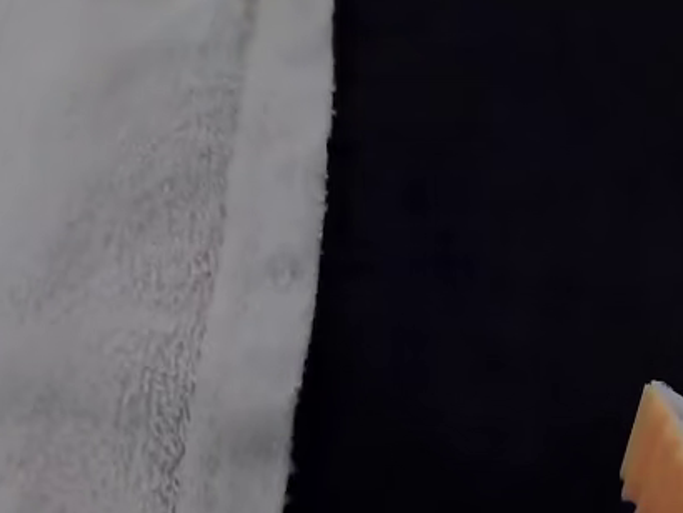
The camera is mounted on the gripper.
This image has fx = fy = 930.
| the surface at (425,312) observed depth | 7.1 inches |
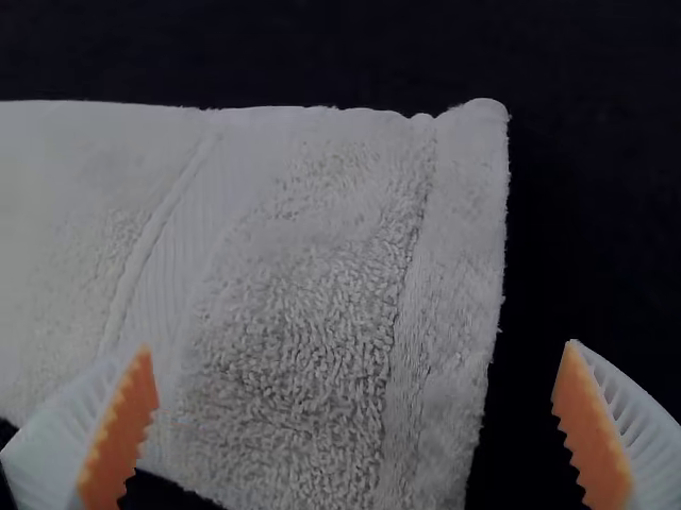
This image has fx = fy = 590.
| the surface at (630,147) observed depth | 6.1 inches |
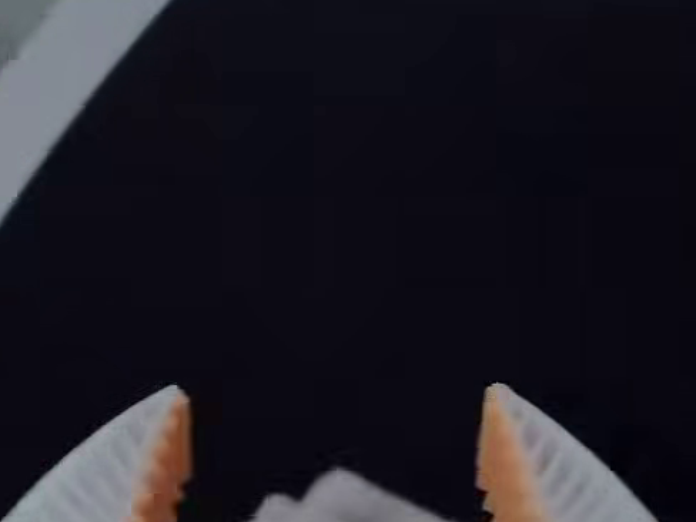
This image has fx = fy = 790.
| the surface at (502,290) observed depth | 13.5 inches |
